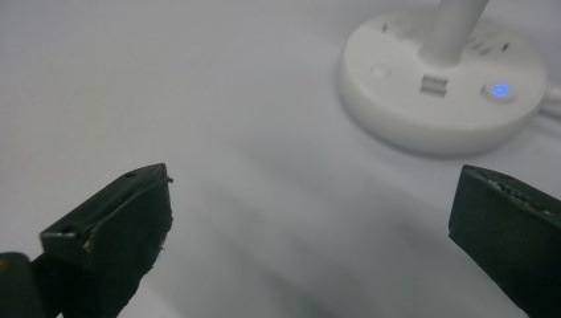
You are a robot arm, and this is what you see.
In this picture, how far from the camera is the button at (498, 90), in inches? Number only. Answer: 6.2
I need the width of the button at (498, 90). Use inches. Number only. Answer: 0.7
